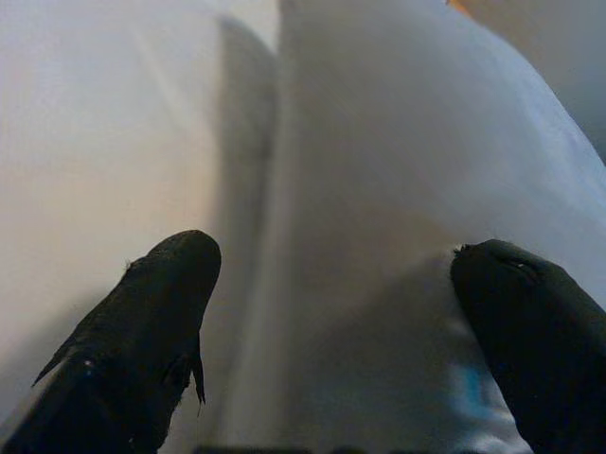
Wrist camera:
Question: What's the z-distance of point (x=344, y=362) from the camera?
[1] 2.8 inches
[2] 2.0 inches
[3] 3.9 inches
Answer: 3

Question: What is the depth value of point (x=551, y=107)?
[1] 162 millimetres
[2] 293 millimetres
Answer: 1

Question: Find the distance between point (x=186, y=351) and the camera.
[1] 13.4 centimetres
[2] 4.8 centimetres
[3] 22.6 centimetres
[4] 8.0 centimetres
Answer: 4

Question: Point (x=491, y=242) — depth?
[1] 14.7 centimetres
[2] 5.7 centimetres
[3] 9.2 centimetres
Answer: 3

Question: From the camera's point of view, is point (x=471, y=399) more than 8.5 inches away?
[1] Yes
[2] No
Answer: 2

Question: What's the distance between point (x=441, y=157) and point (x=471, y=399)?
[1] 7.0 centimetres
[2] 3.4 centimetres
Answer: 1

